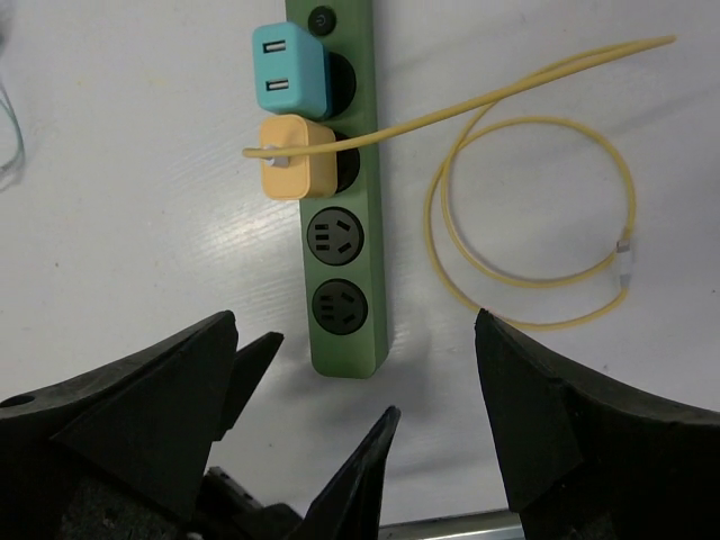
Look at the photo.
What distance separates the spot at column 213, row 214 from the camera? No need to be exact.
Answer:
Roughly 13 inches.
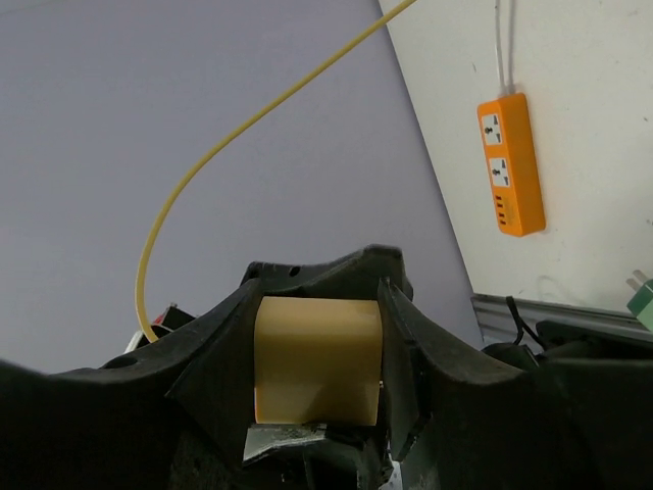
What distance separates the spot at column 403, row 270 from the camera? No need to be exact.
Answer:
Roughly 6 inches.
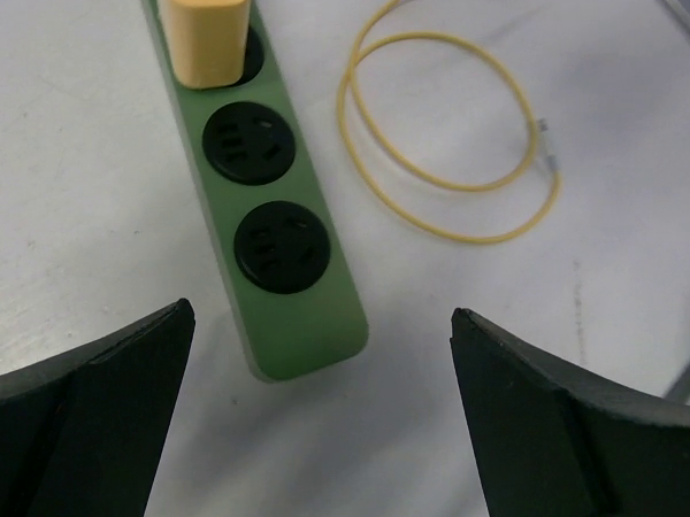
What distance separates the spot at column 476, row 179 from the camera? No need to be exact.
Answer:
Roughly 10 inches.
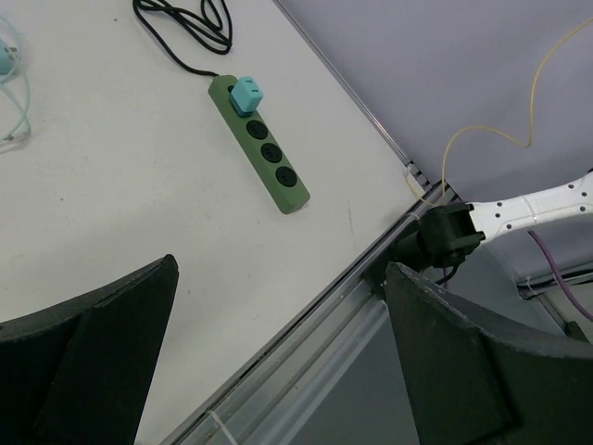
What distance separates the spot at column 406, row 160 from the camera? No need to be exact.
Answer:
Roughly 32 inches.
